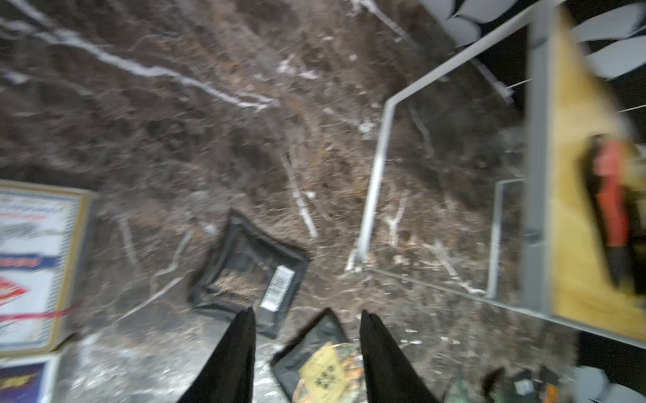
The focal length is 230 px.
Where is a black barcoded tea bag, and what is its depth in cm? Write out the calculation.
Pixel: (252, 272)
Endpoints: (207, 255), (295, 296)
Apparent span = √((295 - 207)² + (296 - 255)²) = 97 px
True span ≈ 8.7 cm
Distance from the camera = focal length · true span / apparent span = 230 · 8.7 / 97 = 20.6 cm
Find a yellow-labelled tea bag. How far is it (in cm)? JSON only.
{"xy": [322, 369], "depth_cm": 22.2}
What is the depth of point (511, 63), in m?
0.437
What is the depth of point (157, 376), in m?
0.166
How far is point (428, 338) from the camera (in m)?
0.302
